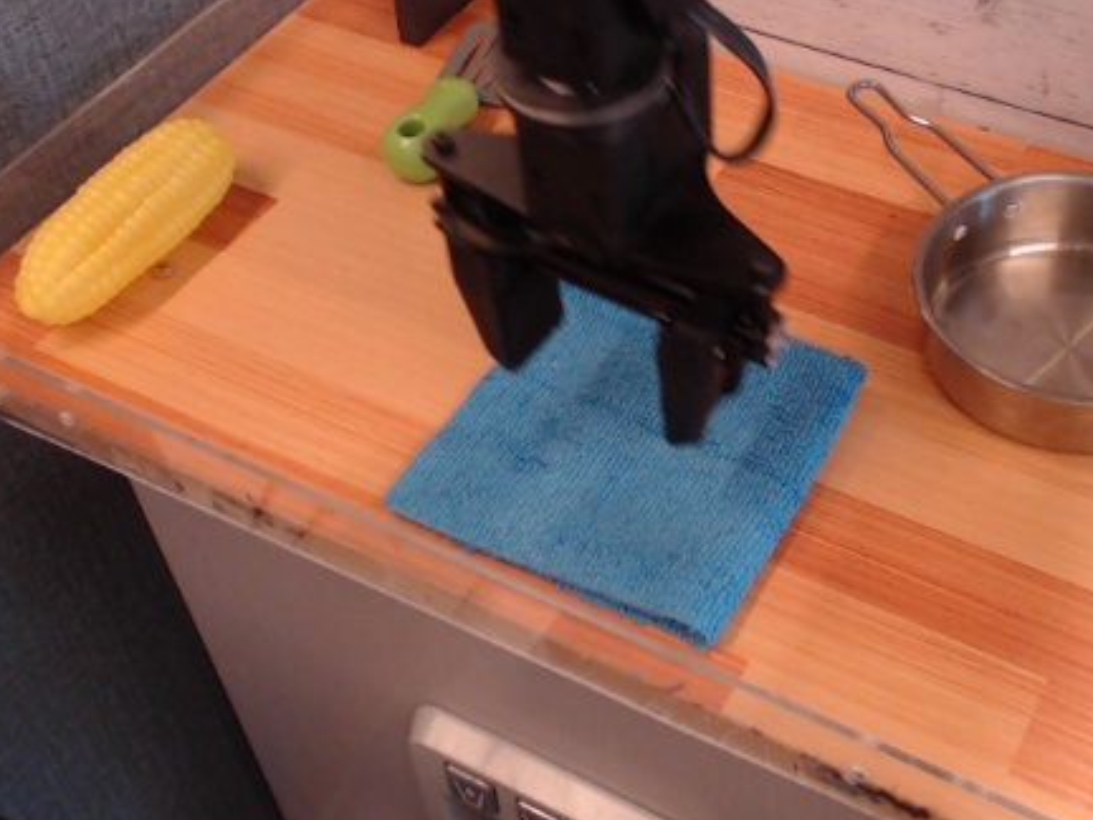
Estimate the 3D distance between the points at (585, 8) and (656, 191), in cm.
6.5
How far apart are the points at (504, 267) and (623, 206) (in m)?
0.057
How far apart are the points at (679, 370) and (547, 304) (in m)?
0.066
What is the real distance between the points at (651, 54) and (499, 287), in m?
0.090
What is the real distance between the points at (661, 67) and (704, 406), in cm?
9.3
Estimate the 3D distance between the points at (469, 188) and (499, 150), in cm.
1.4
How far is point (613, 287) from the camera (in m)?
0.390
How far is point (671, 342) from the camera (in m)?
0.376
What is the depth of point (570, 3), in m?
0.320
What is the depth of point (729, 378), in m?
0.415
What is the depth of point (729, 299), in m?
0.371
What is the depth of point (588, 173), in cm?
35.4
